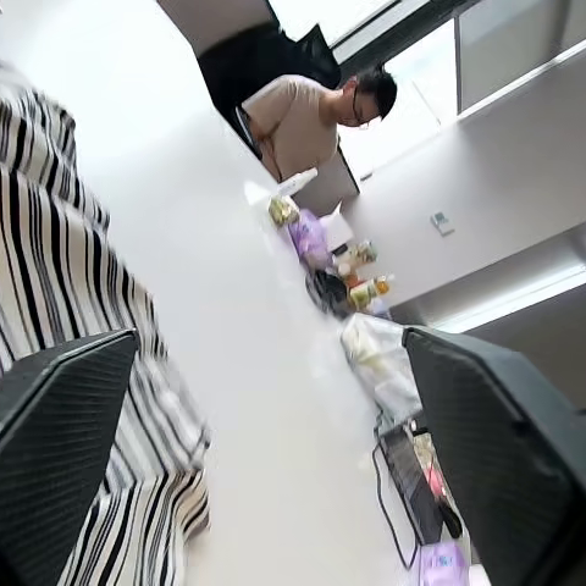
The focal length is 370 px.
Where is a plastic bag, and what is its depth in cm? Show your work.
Position in the image: (379, 359)
Opposite edges: (367, 315), (392, 420)
Size in the image = sqrt((392 - 367)**2 + (420 - 315)**2) = 108 px
True size ~ 24.4 cm
Distance from the camera = focal length * true size / size in the image = 370 * 24.4 / 108 = 83.6 cm
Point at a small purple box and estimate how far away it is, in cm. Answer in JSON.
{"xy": [443, 567], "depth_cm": 57.8}
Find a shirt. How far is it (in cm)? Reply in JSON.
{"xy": [283, 127], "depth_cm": 151.9}
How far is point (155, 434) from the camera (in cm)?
23.1
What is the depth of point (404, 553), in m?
0.576
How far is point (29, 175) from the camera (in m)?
0.228
